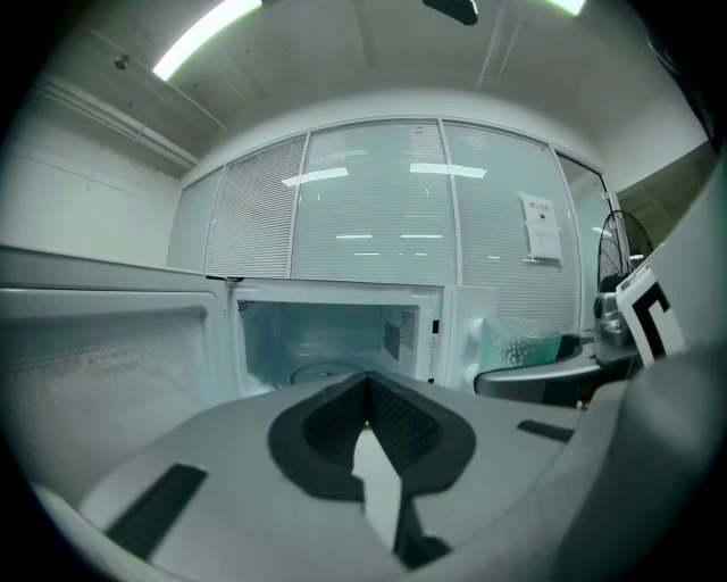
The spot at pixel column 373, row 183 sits 41 in from the camera.
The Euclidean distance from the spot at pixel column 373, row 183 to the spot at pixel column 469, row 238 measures 28 in.
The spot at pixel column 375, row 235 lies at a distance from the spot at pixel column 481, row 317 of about 34 in.
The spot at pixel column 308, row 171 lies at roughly 45 in from the camera.
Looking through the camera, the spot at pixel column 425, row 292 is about 10 in away.
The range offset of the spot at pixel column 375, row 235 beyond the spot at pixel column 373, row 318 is 21 in.
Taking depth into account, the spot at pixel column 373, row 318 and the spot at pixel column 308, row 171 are 51 in apart.
